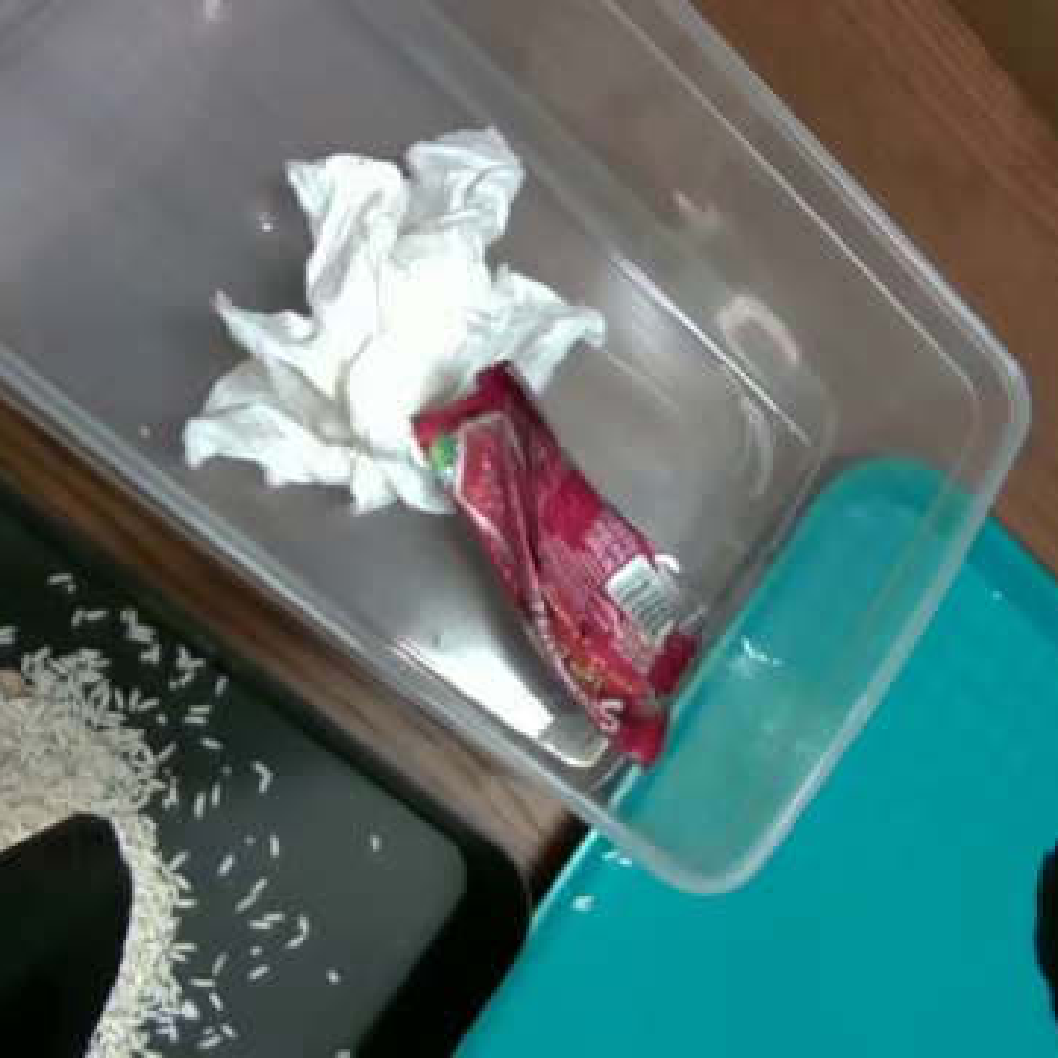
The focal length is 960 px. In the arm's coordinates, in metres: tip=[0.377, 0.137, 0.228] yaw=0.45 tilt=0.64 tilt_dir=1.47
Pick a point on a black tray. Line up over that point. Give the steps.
Black tray: at (412, 906)
Spot straight below the gripper: (326, 688)
Offset right in the picture ≈ 0.031 m
Offset up in the picture ≈ -0.072 m
Picture right, in the arm's axes = (cos(yaw), sin(yaw)) = (cos(0.45), sin(0.45)) = (0.900, 0.435)
Picture up, in the arm's axes = (-sin(yaw), cos(yaw)) = (-0.435, 0.900)
Move = offset right × picture right + offset up × picture up = 0.031 × (0.900, 0.435) + (-0.072) × (-0.435, 0.900) = (0.059, -0.051) m
Goal = tip + move = (0.377, 0.137) + (0.059, -0.051) = (0.436, 0.086) m
Length of the move = √(0.059² + (-0.051)²) = 0.078 m
Lined up to begin with (within 0.02 m)? 0.078 ≥ 0.02, so no
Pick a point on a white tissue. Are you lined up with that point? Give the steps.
White tissue: at (418, 318)
Spot straight below the gripper: (326, 688)
Offset right in the picture ≈ 0.017 m
Offset up in the picture ≈ 0.109 m
Picture right, in the arm's axes = (cos(yaw), sin(yaw)) = (cos(0.45), sin(0.45)) = (0.900, 0.435)
Picture up, in the arm's axes = (-sin(yaw), cos(yaw)) = (-0.435, 0.900)
Move = offset right × picture right + offset up × picture up = 0.017 × (0.900, 0.435) + 0.109 × (-0.435, 0.900) = (-0.032, 0.105) m
Goal = tip + move = (0.377, 0.137) + (-0.032, 0.105) = (0.345, 0.242) m
Length of the move = √((-0.032)² + 0.105²) = 0.110 m
Lined up (within 0.02 m)? 0.110 ≥ 0.02, so no
